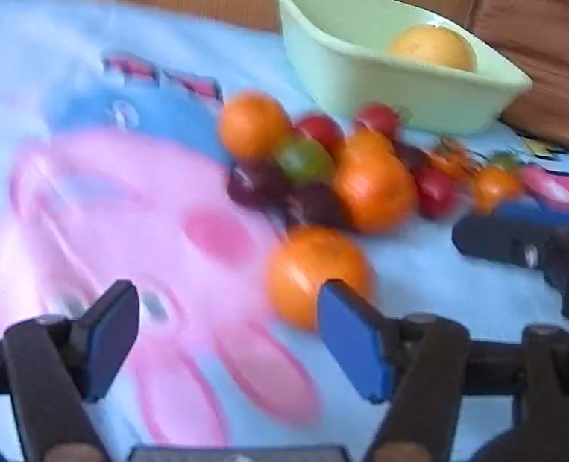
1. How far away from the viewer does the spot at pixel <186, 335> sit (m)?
0.198 m.
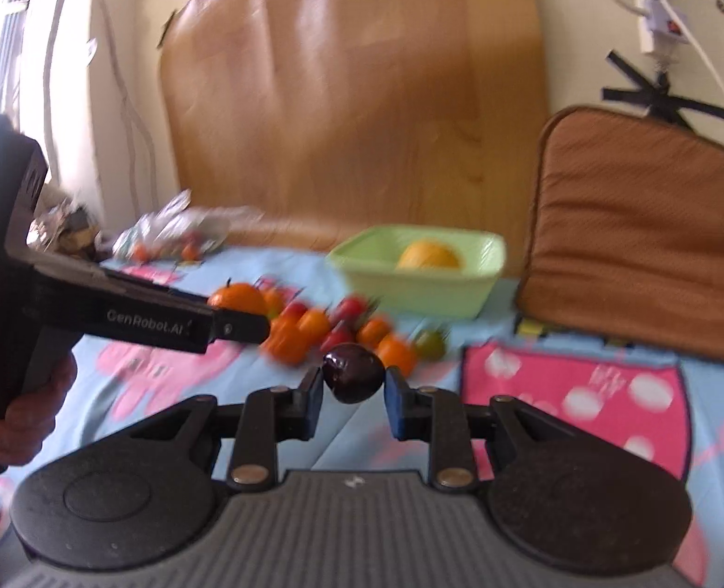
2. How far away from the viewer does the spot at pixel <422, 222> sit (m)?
0.501 m.
